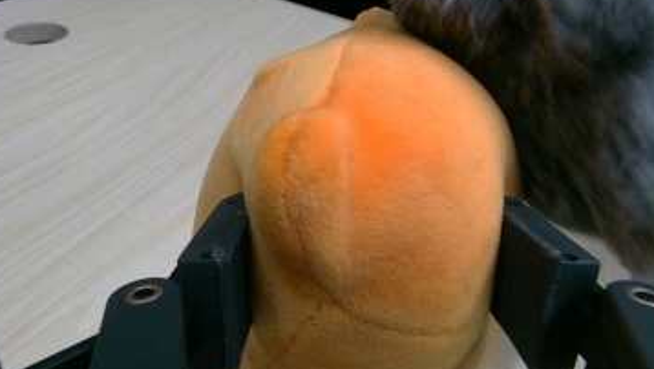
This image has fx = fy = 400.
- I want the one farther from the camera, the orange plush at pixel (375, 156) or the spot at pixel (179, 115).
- the spot at pixel (179, 115)
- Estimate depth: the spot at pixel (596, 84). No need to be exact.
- 100 mm
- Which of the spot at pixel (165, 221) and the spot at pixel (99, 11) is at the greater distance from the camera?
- the spot at pixel (99, 11)
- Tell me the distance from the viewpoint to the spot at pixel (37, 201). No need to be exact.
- 228 mm
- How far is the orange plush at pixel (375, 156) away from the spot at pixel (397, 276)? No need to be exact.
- 24 mm
